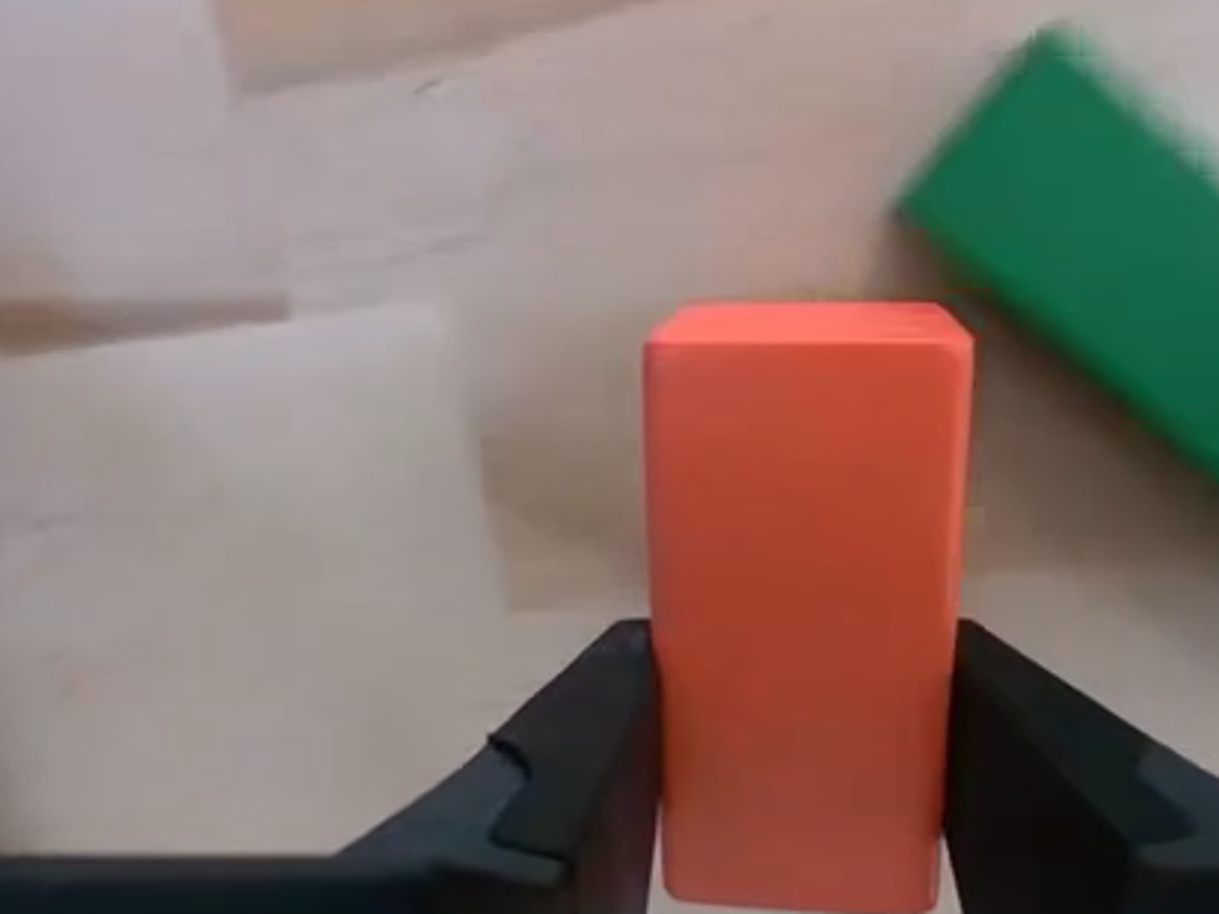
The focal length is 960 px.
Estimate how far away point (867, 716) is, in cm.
9.4
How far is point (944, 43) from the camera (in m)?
0.109
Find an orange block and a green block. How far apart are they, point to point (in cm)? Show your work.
Orange block: pixel (808, 393), depth ≈ 8.7 cm
Green block: pixel (1066, 200), depth ≈ 10.0 cm
Gap in the image plane ≈ 3.6 cm
Depth gap = 10.0 - 8.7 = 1.3 cm
Total distance = √(gap in the image plane² + depth gap²) = √(3.6² + 1.3²) = 3.8 cm
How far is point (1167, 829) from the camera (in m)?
0.063
